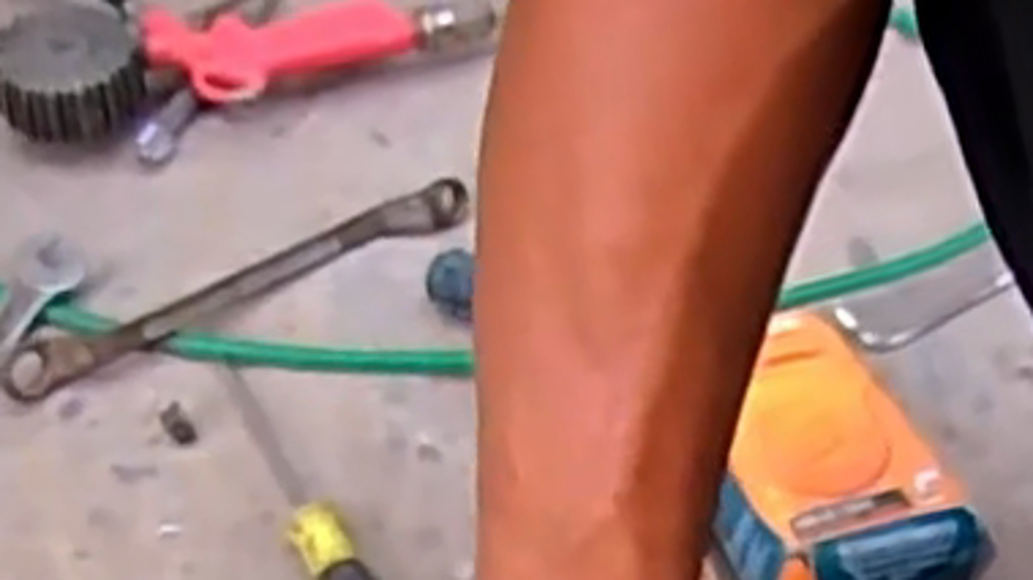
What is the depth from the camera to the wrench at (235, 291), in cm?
74.3
